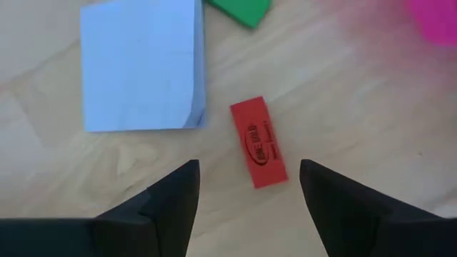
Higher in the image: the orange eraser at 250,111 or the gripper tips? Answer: The orange eraser at 250,111
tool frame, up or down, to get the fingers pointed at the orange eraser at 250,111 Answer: Up
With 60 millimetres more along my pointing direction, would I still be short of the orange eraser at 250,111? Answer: No
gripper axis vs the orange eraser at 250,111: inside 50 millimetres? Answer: Yes
